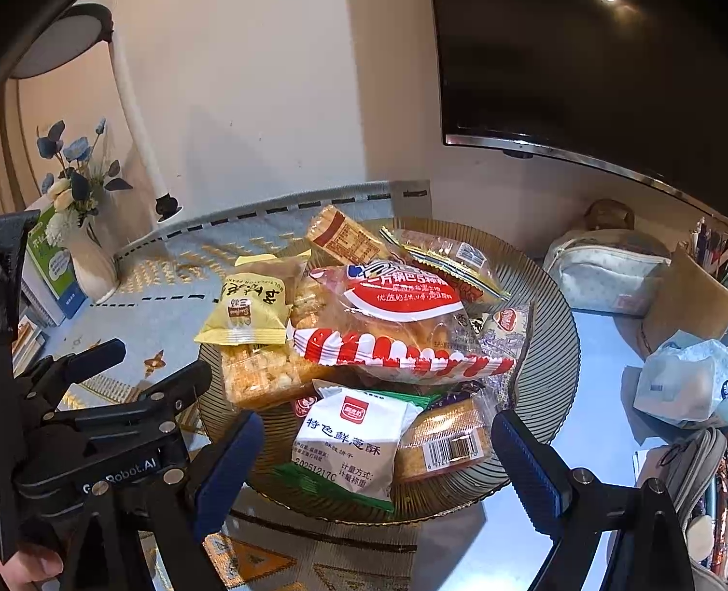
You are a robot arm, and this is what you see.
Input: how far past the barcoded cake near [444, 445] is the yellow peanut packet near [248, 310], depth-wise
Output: About 34 millimetres.
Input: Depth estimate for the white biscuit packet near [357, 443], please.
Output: About 139 millimetres.
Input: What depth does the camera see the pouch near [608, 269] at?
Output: About 223 millimetres.
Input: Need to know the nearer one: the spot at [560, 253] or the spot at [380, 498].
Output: The spot at [380, 498].
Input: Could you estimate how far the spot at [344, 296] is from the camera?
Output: About 157 millimetres.
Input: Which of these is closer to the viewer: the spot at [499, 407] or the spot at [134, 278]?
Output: The spot at [499, 407].
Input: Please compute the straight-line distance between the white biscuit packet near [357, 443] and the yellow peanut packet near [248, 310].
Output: About 101 millimetres.
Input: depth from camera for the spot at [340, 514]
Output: About 109 millimetres.
